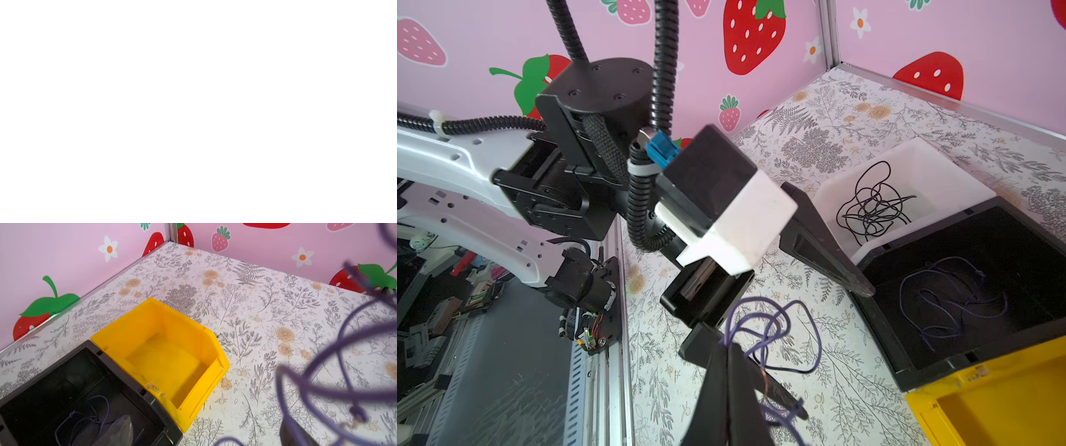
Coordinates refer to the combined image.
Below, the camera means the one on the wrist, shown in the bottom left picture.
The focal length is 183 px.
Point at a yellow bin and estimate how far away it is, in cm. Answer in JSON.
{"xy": [180, 330], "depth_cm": 31.9}
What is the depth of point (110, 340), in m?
0.283
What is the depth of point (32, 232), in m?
0.342
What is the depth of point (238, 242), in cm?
61.4
